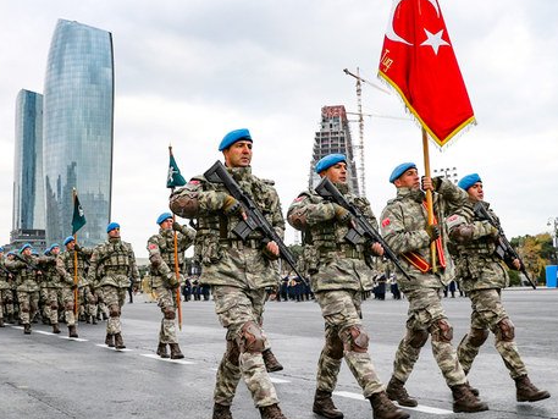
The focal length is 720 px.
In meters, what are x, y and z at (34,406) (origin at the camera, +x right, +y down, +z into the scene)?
(-2.24, 1.80, 6.69)

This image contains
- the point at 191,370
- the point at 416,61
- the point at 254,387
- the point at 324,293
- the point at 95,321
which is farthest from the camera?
the point at 95,321

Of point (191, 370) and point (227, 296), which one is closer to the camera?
point (227, 296)

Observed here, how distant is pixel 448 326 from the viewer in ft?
19.5

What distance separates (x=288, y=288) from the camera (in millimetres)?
42395

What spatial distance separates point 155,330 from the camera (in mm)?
17203

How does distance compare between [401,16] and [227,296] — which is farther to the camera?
[401,16]

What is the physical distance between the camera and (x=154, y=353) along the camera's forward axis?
38.1 ft

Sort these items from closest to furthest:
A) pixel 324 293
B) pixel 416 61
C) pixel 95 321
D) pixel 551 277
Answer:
pixel 324 293
pixel 416 61
pixel 95 321
pixel 551 277

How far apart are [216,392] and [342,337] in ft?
3.47

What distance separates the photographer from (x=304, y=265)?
6314 millimetres

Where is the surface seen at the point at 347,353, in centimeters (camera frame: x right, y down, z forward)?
(53, 112, 558)

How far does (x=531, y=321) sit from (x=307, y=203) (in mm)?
11385

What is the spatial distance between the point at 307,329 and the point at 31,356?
20.8ft

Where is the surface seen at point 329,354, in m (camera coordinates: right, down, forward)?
(0.42, 1.20, 5.97)

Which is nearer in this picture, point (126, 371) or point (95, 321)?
point (126, 371)

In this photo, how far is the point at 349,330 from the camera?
5.61 m

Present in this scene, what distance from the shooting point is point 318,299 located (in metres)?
5.95

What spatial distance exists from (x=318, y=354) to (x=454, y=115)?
189 inches

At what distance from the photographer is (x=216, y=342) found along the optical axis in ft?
43.5

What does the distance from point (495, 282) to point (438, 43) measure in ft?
8.31

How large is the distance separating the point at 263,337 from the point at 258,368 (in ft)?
0.84

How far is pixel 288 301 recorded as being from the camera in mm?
39868
